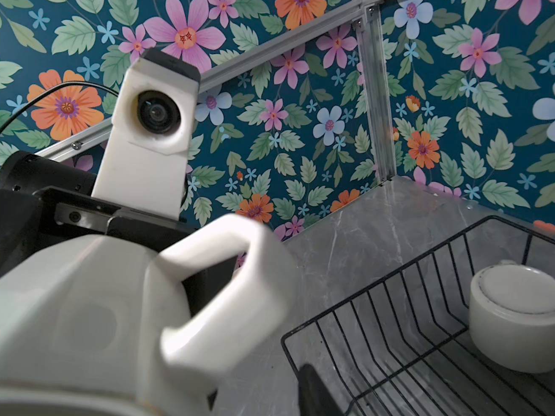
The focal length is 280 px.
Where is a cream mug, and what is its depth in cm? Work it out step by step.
Location: (516, 318)
Edge pixels: (504, 367), (531, 267)
Span in the image = √((531 − 504)² + (367 − 267)²) = 104 px
Physical span ≈ 11.1 cm
Depth = focal length × physical span / span in the image = 280 × 11.1 / 104 = 29.9 cm
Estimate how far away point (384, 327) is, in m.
0.444
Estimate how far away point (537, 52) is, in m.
0.402
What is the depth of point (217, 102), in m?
0.607
